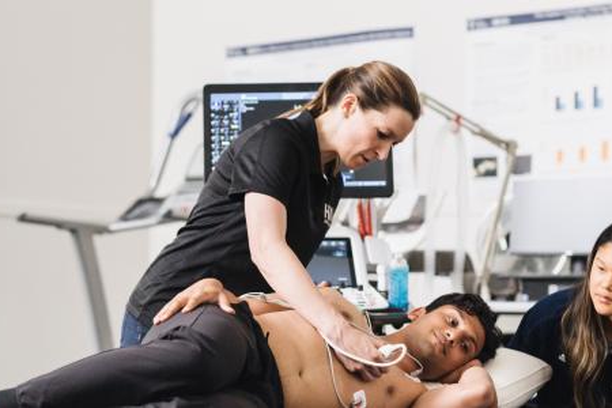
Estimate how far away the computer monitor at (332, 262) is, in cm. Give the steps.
Opposite edges: (332, 236), (331, 286)
Physical size ≈ 13.3 cm
Size in the image = √((332 - 331)² + (286 - 236)²) = 50 px
Focal length ≈ 1060 px
Depth = focal length × physical size / size in the image = 1060 × 13.3 / 50 = 282.0 cm
